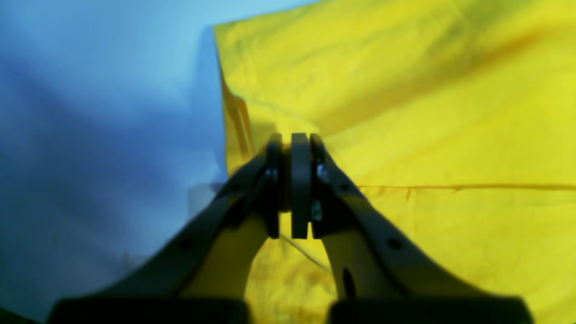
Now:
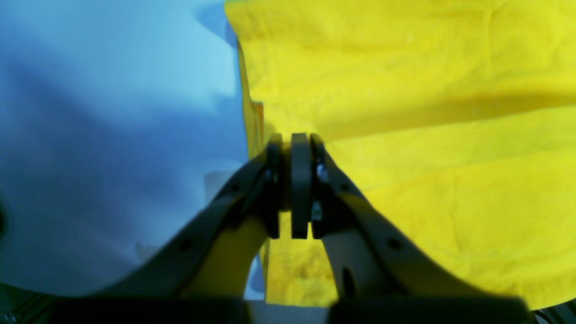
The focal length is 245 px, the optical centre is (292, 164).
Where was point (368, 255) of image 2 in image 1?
on the gripper
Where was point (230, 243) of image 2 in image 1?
on the gripper
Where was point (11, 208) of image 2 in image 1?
out of view
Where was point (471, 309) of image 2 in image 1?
on the gripper
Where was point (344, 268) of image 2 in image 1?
on the gripper
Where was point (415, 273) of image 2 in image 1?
on the gripper
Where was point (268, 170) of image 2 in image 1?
on the gripper
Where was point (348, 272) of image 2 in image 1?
on the gripper
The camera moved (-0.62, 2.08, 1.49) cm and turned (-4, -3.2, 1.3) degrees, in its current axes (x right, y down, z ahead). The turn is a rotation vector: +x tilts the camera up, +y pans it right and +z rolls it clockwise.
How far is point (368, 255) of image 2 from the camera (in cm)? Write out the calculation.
Match in image 1: it moves with the camera, so can't triangulate
Depth by eye ≈ 6.3 cm
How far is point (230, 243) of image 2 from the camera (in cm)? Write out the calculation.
Match in image 1: it moves with the camera, so can't triangulate
Depth by eye ≈ 7.3 cm
